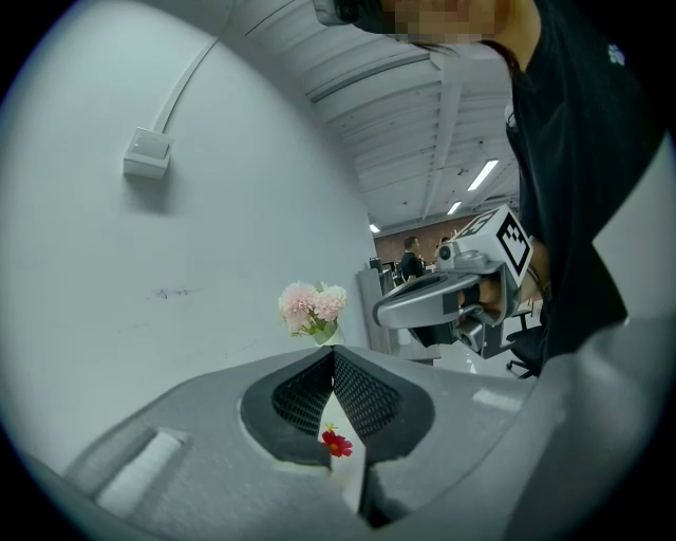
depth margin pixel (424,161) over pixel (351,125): 782mm
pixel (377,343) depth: 849mm
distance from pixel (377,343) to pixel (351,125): 2117mm
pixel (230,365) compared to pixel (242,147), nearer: pixel (230,365)
